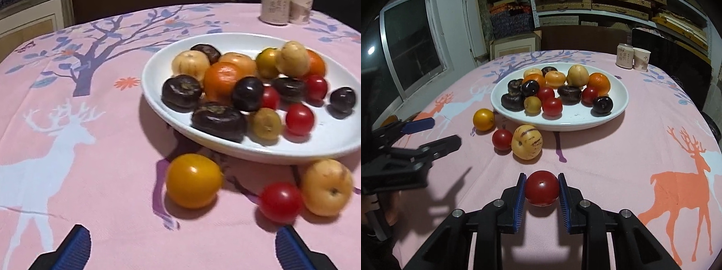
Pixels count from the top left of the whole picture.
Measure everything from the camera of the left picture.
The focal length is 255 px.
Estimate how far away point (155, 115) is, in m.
0.26
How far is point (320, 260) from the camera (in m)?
0.08
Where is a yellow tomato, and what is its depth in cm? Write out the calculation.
Location: (193, 187)
Endpoints: (180, 207), (204, 156)
Span in the image = √((204 − 180)² + (207 − 156)²) = 56 px
True span ≈ 3.8 cm
Distance = focal length × true span ÷ span in the image = 255 × 3.8 ÷ 56 = 17.3 cm
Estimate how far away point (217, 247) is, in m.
0.16
